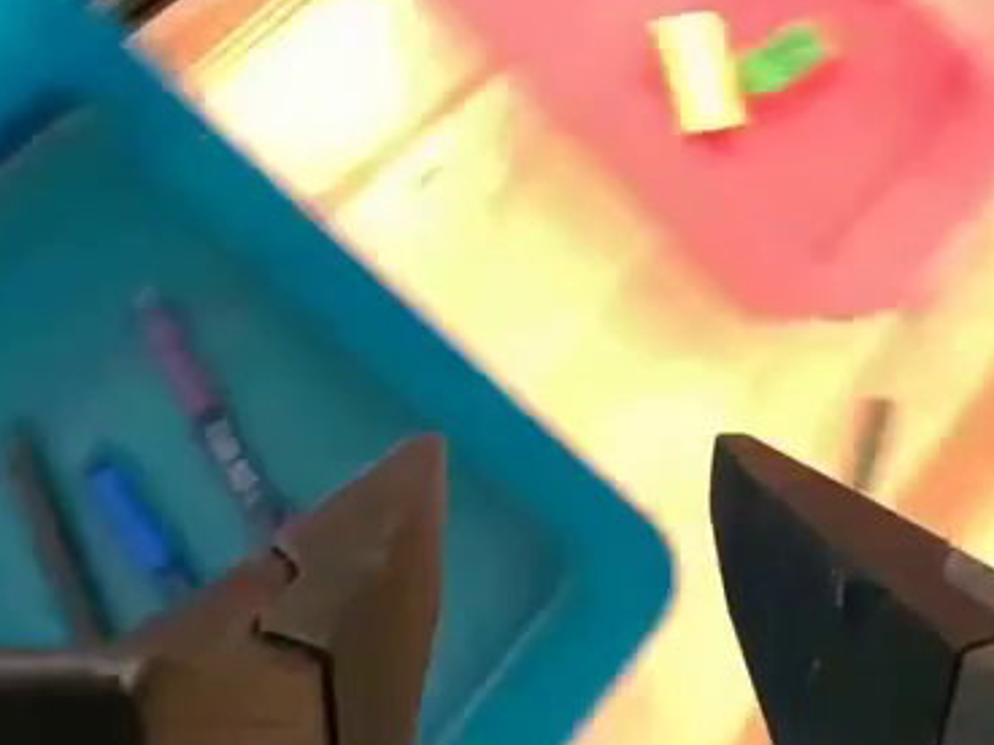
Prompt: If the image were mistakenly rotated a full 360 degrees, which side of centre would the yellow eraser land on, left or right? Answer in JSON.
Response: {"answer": "right"}

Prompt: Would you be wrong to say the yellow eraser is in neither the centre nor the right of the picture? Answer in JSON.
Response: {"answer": "yes"}

